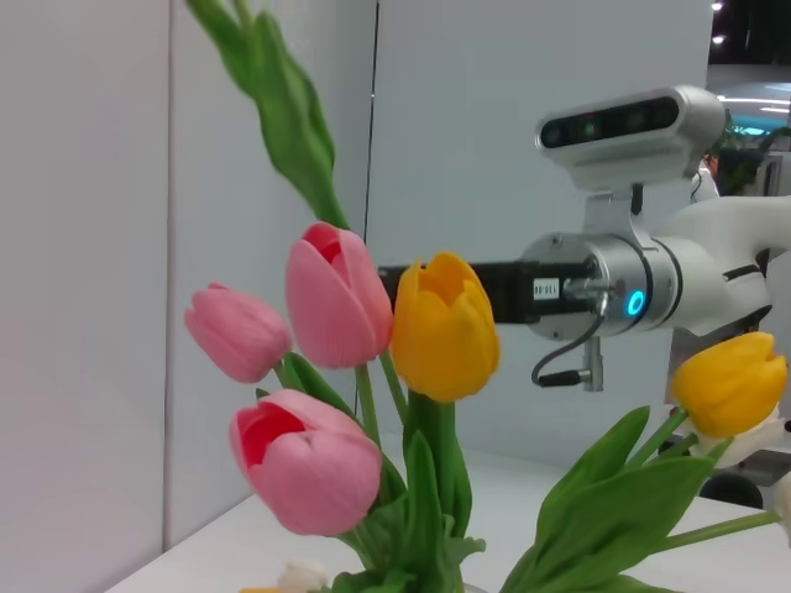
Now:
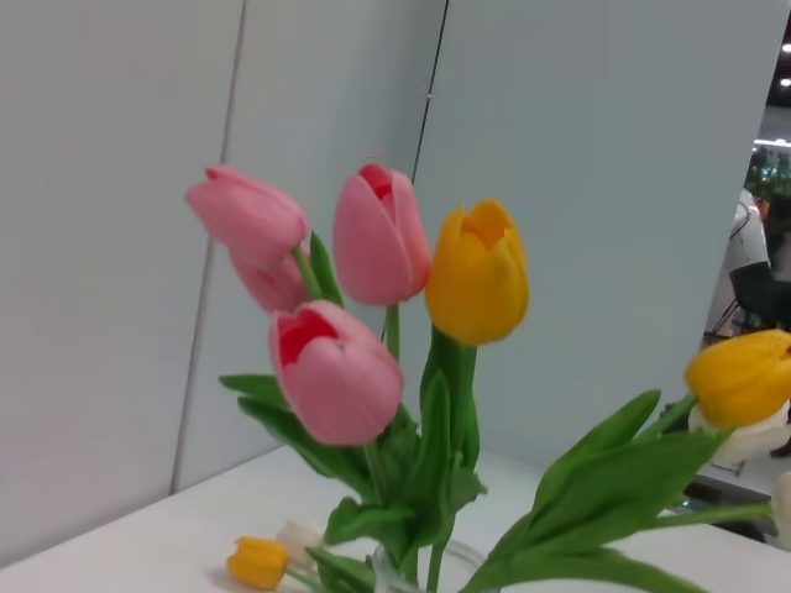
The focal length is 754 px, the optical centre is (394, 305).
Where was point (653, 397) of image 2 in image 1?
[642, 414]
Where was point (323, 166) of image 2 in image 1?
[275, 193]
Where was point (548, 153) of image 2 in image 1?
[500, 149]
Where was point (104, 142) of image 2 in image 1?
[42, 207]
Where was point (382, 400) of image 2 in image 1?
[360, 486]
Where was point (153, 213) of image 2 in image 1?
[105, 270]
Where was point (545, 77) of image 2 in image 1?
[488, 73]
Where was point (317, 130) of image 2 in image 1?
[264, 158]
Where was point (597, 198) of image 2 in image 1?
[555, 188]
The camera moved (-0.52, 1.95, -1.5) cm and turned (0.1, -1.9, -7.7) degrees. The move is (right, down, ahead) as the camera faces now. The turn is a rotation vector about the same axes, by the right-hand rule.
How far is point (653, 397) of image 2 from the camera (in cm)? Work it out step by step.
Match in image 1: (642, 414)
Lens distortion: small
Corrected for the turn = (642, 414) rotated by (-0.1, 1.9, 7.7) degrees = (653, 451)
Parallax in y = 451 - 397 = 54 px
Pixels from centre = 451 - 305 = 146 px
Depth = (focal length * move down - pixels from centre * move ahead) / parallax = (754 * 1.95 - 146 * (-1.5)) / 54 = (1470.3 - (-219)) / 54 = 1689.3 / 54 = 31.3 cm
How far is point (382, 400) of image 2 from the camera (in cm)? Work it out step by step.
Match in image 1: (360, 486)
Lens distortion: small
Corrected for the turn = (360, 486) rotated by (-0.1, 1.9, 7.7) degrees = (361, 483)
Parallax in y = 483 - 400 = 83 px
Pixels from centre = 483 - 305 = 178 px
Depth = (focal length * move down - pixels from centre * move ahead) / parallax = (754 * 1.95 - 178 * (-1.5)) / 83 = (1470.3 - (-267)) / 83 = 1737.3 / 83 = 20.9 cm
